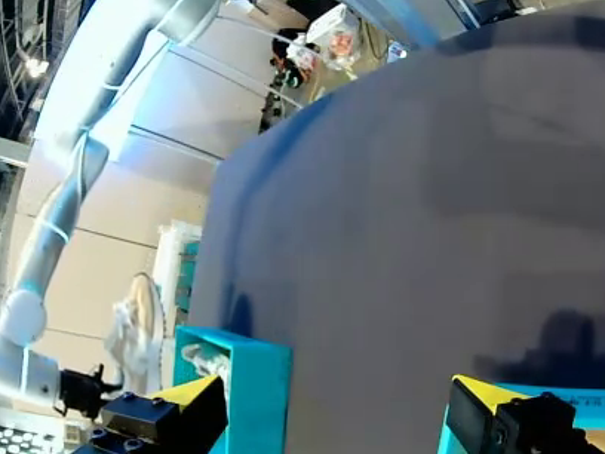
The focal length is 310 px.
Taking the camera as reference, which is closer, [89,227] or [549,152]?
[549,152]

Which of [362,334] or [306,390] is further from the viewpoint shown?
[306,390]

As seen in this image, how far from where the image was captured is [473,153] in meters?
0.425

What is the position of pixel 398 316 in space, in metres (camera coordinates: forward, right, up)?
(0.451, 0.146, -0.137)

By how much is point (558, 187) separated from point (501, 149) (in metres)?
0.108

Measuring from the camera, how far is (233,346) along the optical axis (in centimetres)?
53.4

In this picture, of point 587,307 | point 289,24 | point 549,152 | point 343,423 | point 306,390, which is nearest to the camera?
point 587,307

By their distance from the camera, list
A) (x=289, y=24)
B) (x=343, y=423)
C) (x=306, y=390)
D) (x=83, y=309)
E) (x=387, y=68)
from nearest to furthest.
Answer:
1. (x=343, y=423)
2. (x=306, y=390)
3. (x=387, y=68)
4. (x=83, y=309)
5. (x=289, y=24)

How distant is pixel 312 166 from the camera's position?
2.449 feet

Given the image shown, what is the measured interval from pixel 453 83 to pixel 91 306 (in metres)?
2.510

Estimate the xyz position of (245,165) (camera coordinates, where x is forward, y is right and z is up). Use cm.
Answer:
(106.9, -20.0, 21.5)

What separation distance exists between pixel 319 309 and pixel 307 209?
0.231m

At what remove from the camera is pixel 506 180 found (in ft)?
1.221

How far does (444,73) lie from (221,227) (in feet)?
2.744

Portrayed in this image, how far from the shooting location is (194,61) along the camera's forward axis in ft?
7.766

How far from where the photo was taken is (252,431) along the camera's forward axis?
20.26 inches

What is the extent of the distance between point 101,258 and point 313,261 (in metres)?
2.031

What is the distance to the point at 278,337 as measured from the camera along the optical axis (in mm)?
664

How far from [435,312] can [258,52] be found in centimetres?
306.7

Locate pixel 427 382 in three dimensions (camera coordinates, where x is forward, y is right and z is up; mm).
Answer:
(377, 174, -217)

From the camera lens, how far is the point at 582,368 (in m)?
0.221

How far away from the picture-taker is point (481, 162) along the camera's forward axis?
1.348ft

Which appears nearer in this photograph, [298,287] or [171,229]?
[298,287]
